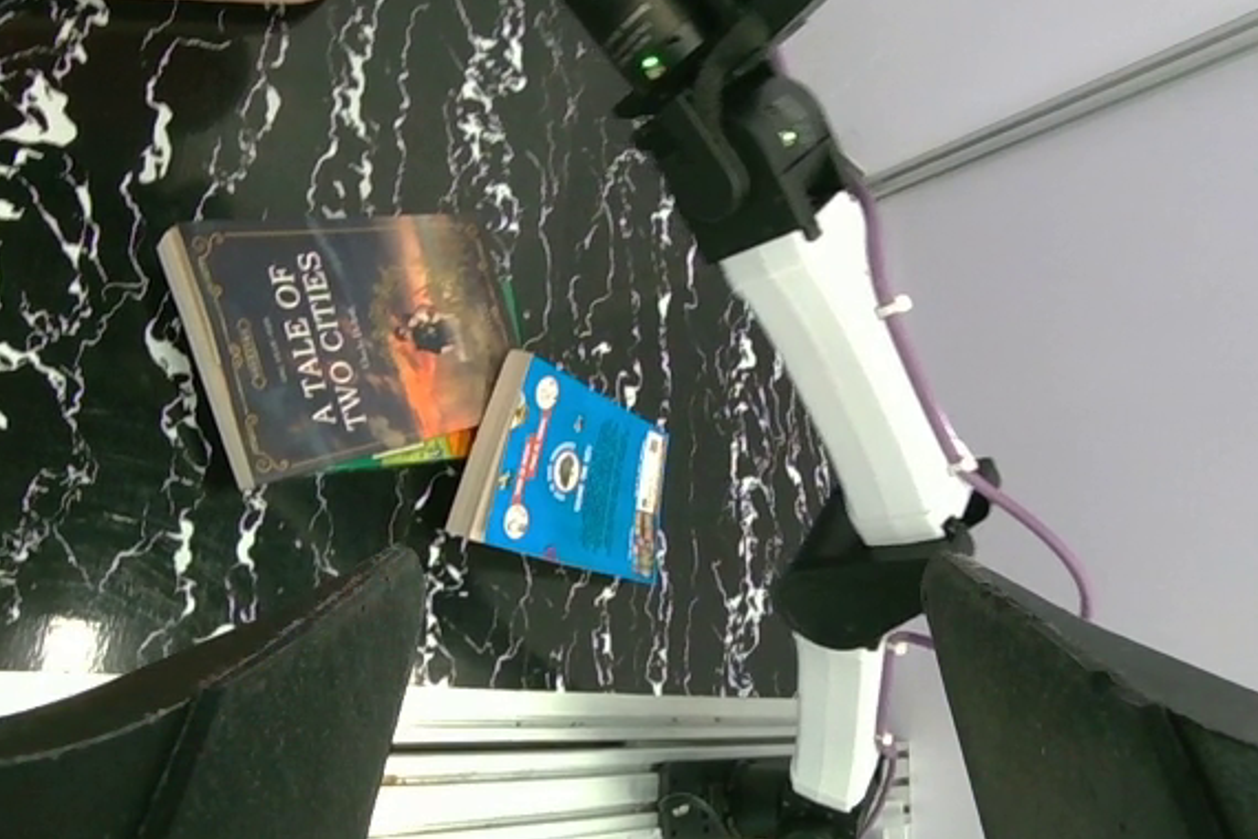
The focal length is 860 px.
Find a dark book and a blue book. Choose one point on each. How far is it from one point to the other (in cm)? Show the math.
Dark book: pixel (347, 341), depth ≈ 52.2 cm
Blue book: pixel (563, 475), depth ≈ 62.5 cm
Difference across the image ≈ 14.5 cm
Depth difference = 62.5 - 52.2 = 10.3 cm
Distance = √(difference across the image² + depth difference²) = √(14.5² + 10.3²) = 17.8 cm
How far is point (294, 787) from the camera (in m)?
0.097
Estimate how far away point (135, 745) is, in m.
0.069
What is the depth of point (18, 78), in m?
0.456
